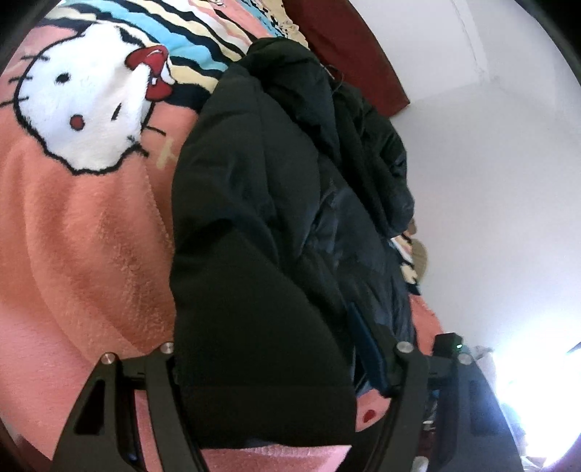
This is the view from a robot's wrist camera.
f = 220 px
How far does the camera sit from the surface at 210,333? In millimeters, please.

69

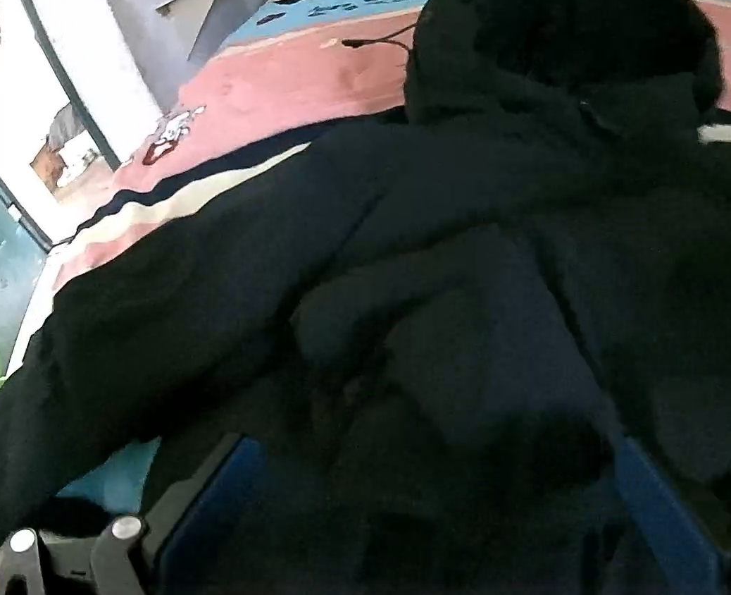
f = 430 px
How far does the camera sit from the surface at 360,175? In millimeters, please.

256

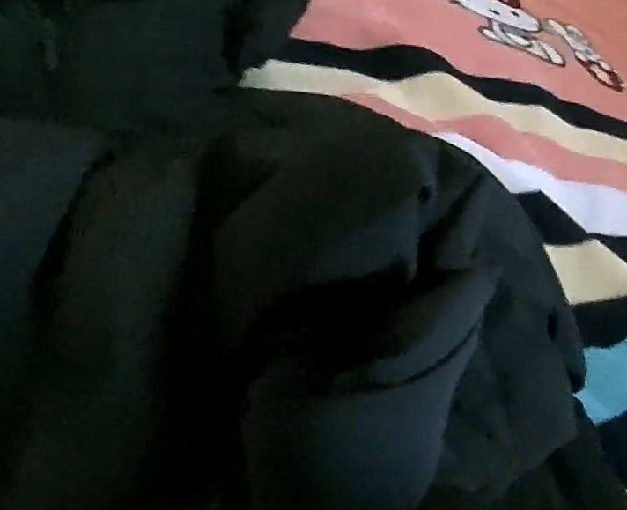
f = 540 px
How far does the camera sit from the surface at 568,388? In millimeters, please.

188

